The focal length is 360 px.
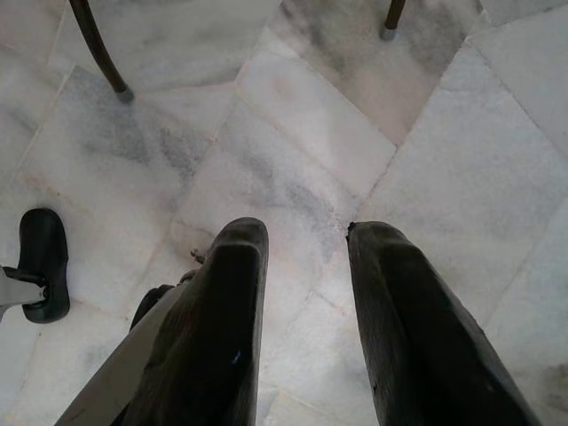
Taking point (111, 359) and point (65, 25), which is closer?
point (111, 359)

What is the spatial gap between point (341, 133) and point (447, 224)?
10.40 inches

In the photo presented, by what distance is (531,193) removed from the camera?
0.671 meters

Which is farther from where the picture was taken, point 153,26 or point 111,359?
point 153,26

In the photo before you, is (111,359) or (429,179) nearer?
(111,359)

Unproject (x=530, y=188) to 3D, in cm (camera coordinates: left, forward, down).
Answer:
(-46.6, 67.0, -3.8)

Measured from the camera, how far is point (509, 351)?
0.696m

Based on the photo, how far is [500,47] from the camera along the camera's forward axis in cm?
64.5

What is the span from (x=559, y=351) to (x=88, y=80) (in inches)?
39.91

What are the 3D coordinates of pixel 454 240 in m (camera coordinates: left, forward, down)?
(-0.324, 0.673, 0.061)

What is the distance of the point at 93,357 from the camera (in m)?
0.644

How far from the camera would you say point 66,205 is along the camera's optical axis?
625mm

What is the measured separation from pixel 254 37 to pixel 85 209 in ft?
1.385

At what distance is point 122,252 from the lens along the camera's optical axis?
63.4cm

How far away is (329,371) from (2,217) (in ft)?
2.134

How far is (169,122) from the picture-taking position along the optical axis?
2.046 feet

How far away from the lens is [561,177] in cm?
67.0

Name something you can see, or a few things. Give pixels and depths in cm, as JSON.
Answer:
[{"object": "floor tiles", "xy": [292, 123], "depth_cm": 63.5}]
